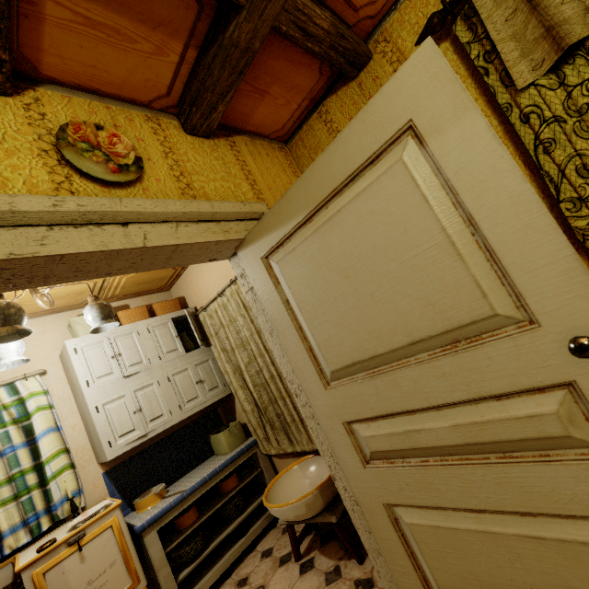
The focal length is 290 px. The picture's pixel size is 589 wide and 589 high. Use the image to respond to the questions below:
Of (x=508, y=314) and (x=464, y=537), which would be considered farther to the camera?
(x=464, y=537)

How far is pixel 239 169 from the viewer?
1.76 m

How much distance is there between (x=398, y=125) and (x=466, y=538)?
1422mm

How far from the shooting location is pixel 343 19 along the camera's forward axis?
1.55 meters

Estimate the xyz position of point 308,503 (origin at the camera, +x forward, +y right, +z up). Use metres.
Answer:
(2.06, 0.10, -1.47)

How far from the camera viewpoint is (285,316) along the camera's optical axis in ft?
4.61

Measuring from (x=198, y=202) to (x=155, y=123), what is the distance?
21.0 inches

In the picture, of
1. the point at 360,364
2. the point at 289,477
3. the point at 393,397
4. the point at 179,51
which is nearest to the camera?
the point at 393,397

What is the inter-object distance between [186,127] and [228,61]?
407mm

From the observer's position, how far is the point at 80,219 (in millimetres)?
1005

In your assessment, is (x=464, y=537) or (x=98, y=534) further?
(x=98, y=534)

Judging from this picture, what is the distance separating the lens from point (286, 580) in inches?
86.6

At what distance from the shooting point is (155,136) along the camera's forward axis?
1.45m

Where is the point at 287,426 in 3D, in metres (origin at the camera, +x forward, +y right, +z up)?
(2.78, -0.07, -1.25)

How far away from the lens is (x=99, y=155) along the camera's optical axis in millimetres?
1196

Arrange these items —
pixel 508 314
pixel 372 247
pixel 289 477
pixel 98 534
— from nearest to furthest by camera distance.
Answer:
pixel 508 314 → pixel 372 247 → pixel 98 534 → pixel 289 477

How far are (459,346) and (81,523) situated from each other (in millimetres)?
2886

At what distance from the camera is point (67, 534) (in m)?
2.12

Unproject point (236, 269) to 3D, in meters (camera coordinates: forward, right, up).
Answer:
(1.63, -0.32, 0.14)

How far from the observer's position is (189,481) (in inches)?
111

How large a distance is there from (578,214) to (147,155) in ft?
6.22

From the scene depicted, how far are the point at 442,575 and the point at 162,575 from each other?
2237mm

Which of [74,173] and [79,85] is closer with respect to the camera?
[74,173]
